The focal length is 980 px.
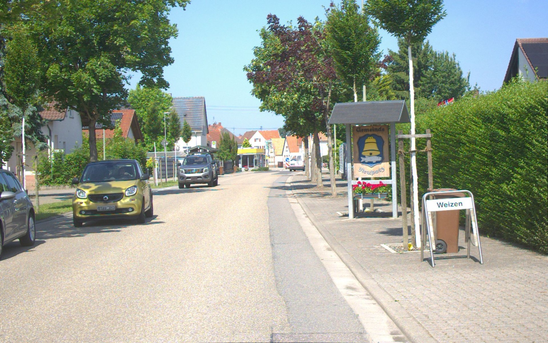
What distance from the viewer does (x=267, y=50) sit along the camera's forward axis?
4605 centimetres

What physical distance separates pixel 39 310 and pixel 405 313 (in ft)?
12.0

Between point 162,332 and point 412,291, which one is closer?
point 162,332

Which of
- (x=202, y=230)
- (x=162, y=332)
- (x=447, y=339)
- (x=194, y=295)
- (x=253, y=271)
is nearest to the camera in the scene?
(x=447, y=339)

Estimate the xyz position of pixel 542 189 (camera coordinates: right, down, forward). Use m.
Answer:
(3.75, 0.29, 13.55)

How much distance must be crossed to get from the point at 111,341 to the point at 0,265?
699cm

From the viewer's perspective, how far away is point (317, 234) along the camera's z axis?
1936 centimetres

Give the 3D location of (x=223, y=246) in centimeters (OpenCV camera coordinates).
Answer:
(-85, 133, 1681)

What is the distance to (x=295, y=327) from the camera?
8.84m

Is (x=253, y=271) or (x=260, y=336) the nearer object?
(x=260, y=336)

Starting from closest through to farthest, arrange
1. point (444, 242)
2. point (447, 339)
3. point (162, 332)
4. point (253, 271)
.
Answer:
1. point (447, 339)
2. point (162, 332)
3. point (253, 271)
4. point (444, 242)

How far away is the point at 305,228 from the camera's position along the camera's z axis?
67.3 ft

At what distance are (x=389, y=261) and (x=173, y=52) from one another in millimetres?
30737

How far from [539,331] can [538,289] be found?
2.48m

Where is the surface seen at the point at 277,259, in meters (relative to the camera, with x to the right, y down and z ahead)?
(0.08, 1.37, 14.67)

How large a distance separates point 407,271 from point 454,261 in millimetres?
990

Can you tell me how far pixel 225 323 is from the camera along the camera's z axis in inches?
351

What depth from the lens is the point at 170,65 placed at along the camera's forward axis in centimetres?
4216

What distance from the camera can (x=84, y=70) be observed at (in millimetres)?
42871

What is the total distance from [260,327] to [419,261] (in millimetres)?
5252

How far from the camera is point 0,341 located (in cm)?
820

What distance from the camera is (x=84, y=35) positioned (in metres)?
38.4

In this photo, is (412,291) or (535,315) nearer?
(535,315)
